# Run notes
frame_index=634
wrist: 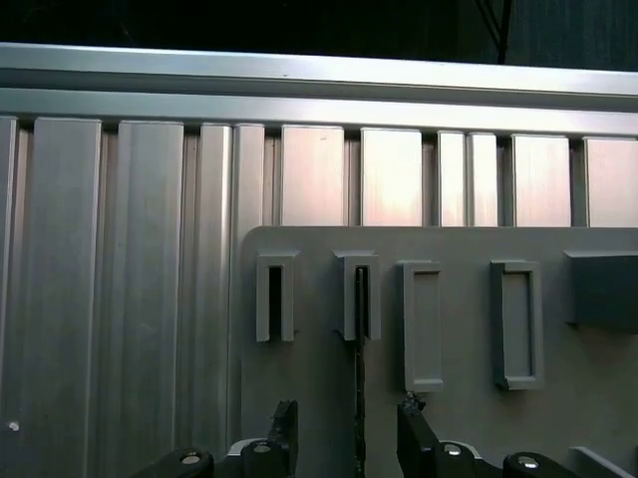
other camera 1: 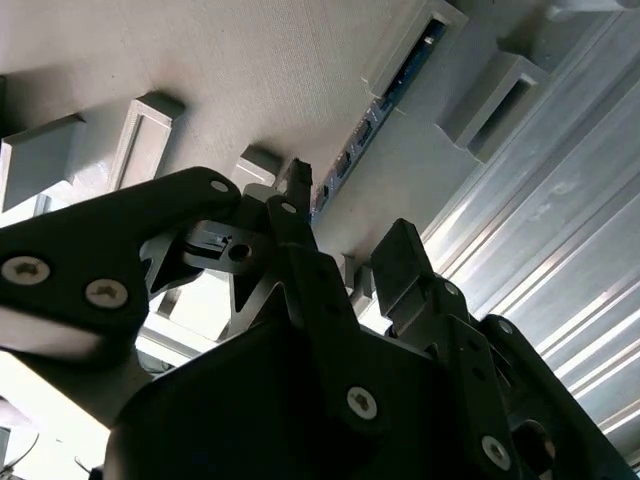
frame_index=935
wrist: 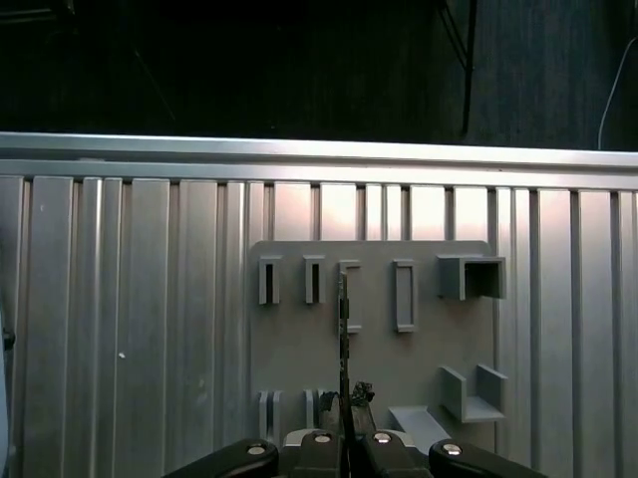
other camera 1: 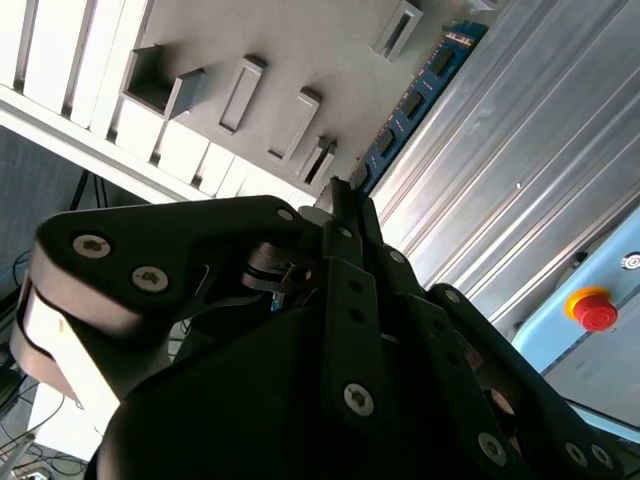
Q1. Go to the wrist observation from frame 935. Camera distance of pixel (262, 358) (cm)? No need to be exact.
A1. 33 cm.

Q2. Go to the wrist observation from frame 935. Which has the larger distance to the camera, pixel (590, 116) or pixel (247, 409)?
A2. Pixel (590, 116).

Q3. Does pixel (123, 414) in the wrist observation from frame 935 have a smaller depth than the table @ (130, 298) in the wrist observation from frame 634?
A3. Nope.

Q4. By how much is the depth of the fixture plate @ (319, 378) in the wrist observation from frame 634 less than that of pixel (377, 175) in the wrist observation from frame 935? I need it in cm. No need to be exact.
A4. 16 cm.

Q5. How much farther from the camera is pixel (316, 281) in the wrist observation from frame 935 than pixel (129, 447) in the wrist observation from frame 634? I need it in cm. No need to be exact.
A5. 14 cm.

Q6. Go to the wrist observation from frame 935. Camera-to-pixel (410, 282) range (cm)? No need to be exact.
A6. 33 cm.

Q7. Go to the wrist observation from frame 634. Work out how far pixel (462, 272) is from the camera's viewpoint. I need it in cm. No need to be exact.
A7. 19 cm.

